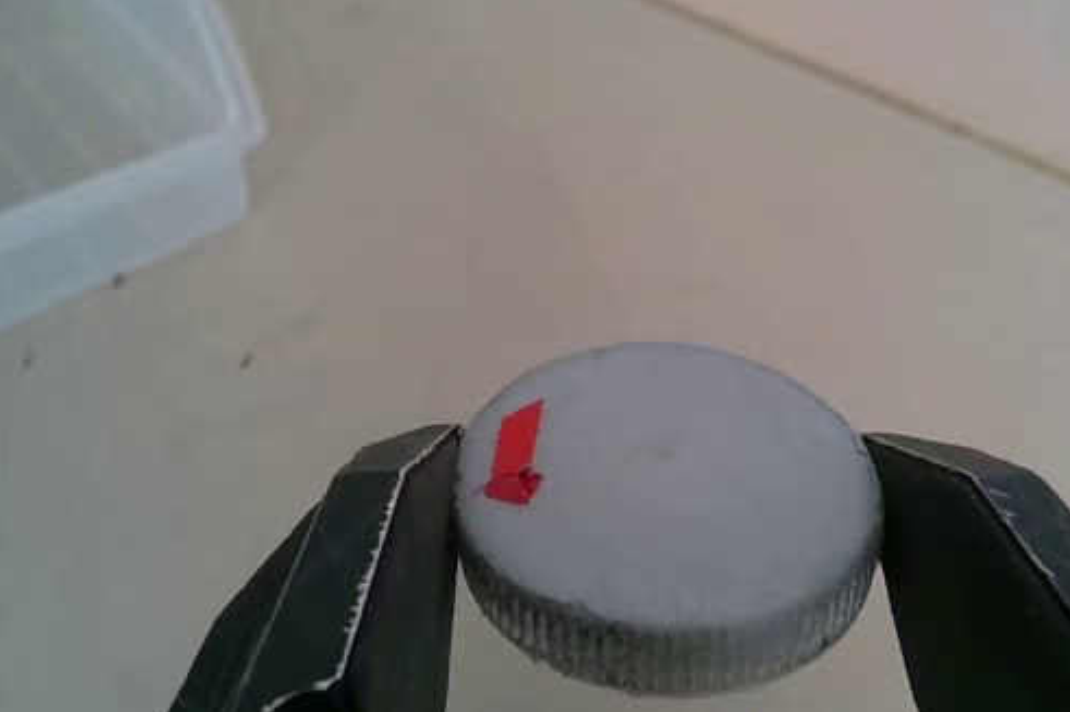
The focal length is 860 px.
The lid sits 87 millimeters from the camera.
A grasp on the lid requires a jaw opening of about 43 millimeters.
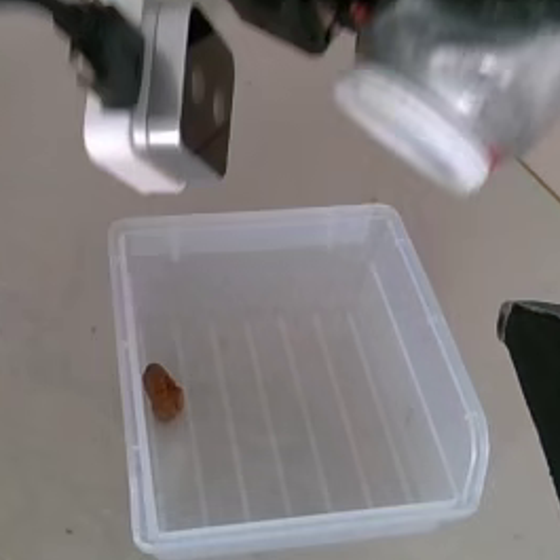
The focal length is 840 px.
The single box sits 290 millimeters from the camera.
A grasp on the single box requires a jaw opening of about 107 millimeters.
